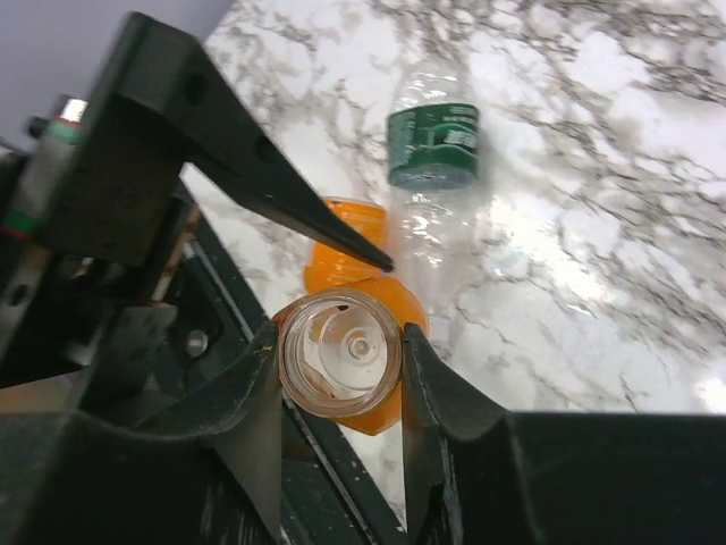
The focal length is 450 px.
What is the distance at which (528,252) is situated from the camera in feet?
1.117

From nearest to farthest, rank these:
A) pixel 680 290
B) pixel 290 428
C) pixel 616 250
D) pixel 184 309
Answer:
pixel 680 290, pixel 616 250, pixel 290 428, pixel 184 309

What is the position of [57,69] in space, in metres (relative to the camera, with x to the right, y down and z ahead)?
(-0.387, -0.257, 0.552)

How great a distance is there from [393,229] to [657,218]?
0.189 m

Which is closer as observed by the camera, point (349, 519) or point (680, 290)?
point (680, 290)

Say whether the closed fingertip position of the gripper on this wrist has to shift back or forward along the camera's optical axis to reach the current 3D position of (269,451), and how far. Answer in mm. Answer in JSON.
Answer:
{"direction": "back", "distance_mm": 53}

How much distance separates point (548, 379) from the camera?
31.6 centimetres

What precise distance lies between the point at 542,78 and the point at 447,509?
1.249 ft

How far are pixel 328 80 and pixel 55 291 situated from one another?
1.331ft

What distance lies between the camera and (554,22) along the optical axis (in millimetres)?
367

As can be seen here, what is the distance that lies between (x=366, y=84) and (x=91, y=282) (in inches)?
14.58

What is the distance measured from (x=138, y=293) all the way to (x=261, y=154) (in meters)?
0.076

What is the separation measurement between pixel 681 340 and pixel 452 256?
16.1 centimetres

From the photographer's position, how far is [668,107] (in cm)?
31.3

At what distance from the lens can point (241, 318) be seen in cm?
46.9

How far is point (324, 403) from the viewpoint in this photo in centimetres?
13.4

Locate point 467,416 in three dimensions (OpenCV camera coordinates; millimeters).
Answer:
(17, 23, 74)

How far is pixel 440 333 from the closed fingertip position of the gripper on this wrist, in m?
0.187

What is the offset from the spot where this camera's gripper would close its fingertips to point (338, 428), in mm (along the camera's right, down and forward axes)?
(-18, 115, 241)

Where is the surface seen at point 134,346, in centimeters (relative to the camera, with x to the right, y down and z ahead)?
(-8.6, 2.7, 16.4)

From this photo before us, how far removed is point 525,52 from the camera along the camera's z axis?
37.4 cm

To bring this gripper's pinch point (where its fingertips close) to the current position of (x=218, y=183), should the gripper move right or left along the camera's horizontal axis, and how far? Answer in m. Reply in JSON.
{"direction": "left", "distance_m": 0.047}

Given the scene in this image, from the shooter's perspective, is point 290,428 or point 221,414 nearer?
point 221,414

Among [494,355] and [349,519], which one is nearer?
[494,355]

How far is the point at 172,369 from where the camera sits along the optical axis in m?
0.495

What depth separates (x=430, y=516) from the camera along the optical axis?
0.072 meters

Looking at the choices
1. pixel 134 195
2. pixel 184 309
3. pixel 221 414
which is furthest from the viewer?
pixel 184 309
